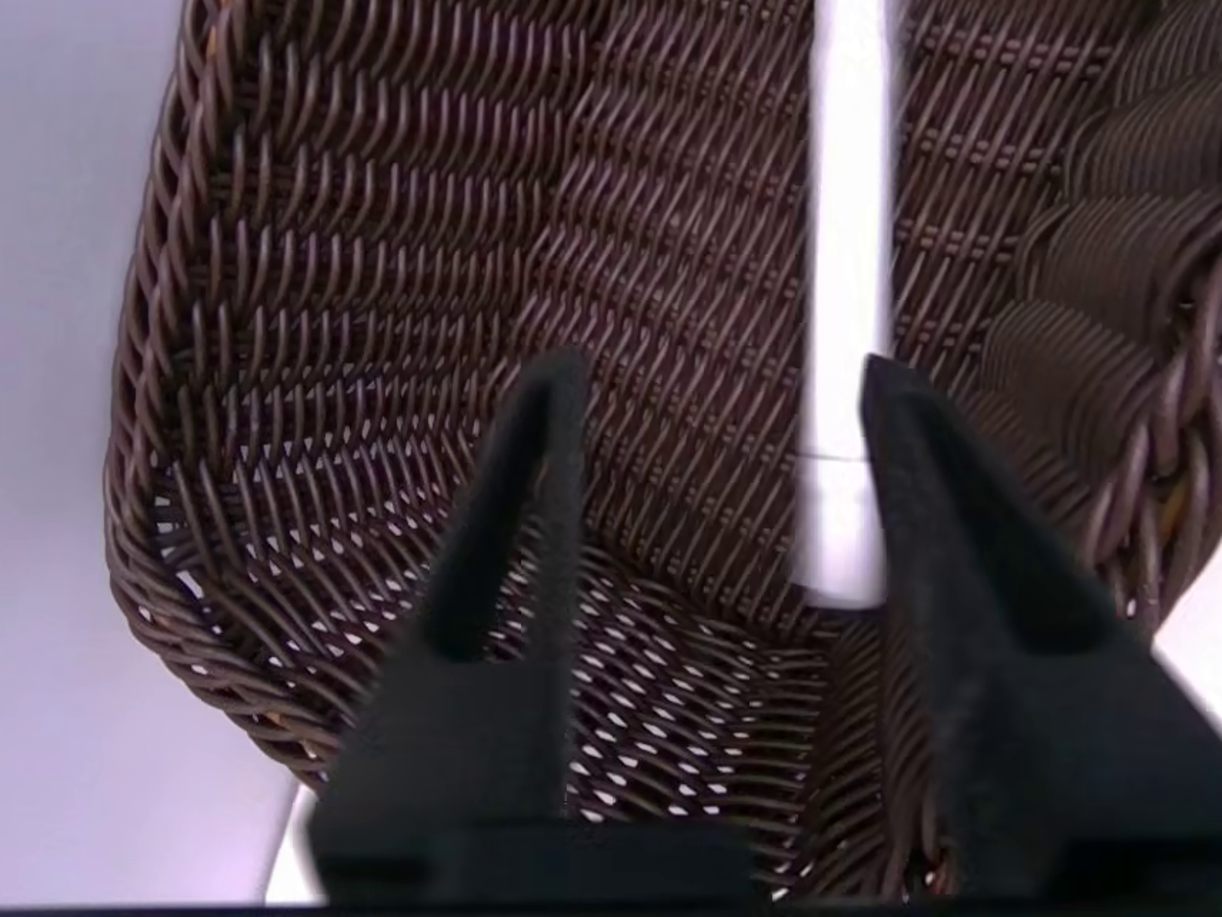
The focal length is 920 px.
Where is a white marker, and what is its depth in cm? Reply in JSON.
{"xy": [850, 274], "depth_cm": 21.8}
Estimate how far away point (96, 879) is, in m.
0.30
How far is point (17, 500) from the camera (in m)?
0.22
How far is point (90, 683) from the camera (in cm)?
25.9
